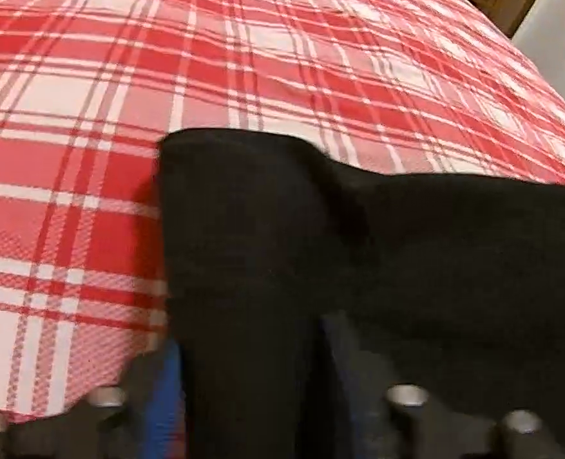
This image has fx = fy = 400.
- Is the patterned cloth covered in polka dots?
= No, it is plaid.
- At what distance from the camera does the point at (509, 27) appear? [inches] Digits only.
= 93
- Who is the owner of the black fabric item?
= The photo cannot show that.
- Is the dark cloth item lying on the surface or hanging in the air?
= It is lying on the surface.
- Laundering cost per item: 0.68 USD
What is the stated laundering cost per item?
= The stated laundering cost is 0.68 USD per item.
